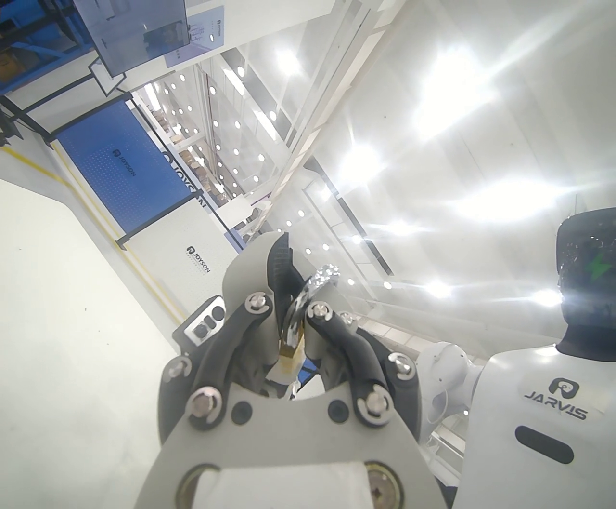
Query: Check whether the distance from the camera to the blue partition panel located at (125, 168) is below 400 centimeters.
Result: Yes
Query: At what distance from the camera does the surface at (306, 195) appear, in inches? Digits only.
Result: 287.5
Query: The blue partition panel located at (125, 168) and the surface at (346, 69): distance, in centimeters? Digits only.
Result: 384.2
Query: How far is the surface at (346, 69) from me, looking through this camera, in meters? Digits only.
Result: 3.887
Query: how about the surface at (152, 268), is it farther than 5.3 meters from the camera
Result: No
